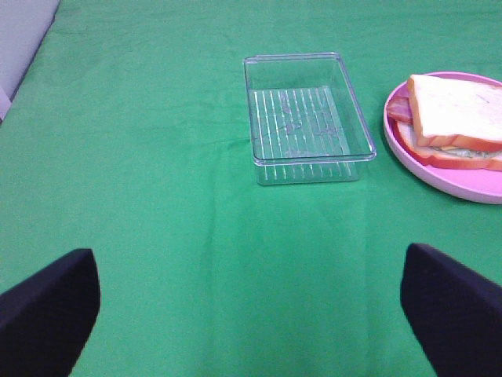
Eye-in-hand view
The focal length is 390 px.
Query: what's the side-to-side gap from the fingers to the plate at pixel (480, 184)
(Unit: m) Use a full sentence.
Result: Lining my fingers up with the plate takes a sideways move of 0.266 metres to the right.
